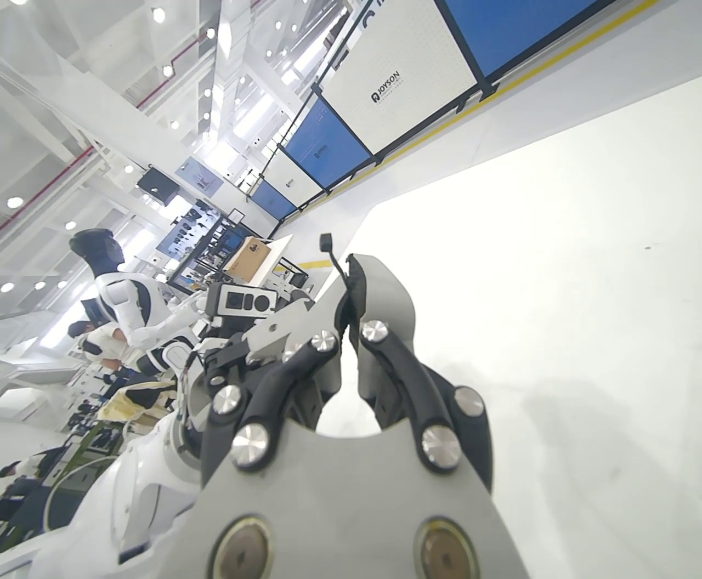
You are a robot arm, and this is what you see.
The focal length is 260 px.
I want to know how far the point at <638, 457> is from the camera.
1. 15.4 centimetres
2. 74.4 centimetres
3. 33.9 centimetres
1. 15.4 centimetres
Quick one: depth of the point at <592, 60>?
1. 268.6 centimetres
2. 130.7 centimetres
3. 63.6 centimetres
2. 130.7 centimetres
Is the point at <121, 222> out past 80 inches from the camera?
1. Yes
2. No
1. Yes
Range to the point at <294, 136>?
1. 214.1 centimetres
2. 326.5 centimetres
2. 326.5 centimetres
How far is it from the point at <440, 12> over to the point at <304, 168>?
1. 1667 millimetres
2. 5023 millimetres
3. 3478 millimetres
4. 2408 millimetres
4. 2408 millimetres
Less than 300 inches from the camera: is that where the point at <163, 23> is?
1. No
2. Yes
2. Yes
